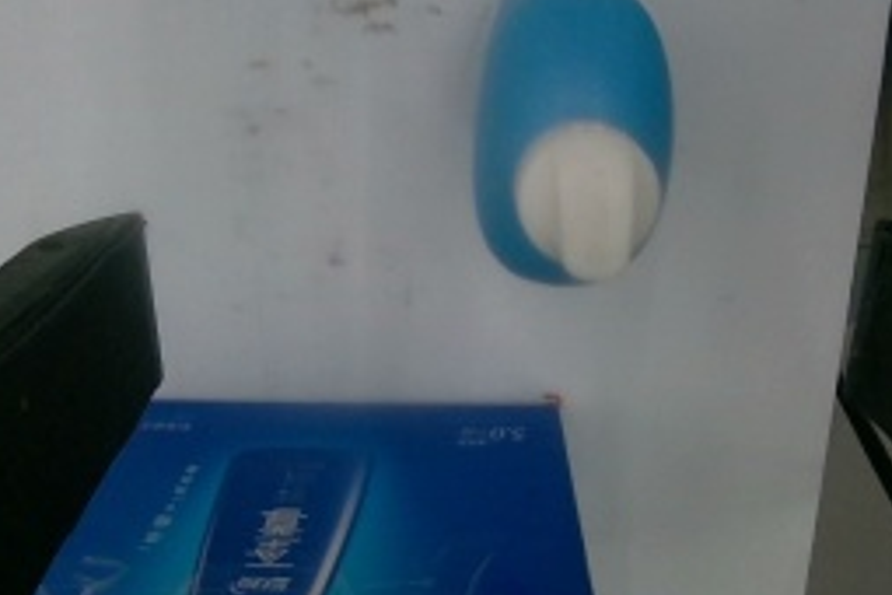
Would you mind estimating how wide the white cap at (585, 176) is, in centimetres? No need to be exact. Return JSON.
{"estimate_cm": 3}
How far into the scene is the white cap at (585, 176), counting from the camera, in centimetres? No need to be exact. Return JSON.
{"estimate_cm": 17}
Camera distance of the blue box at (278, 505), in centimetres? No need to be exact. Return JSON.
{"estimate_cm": 33}
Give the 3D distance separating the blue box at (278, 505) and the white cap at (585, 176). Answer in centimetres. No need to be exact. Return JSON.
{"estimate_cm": 23}
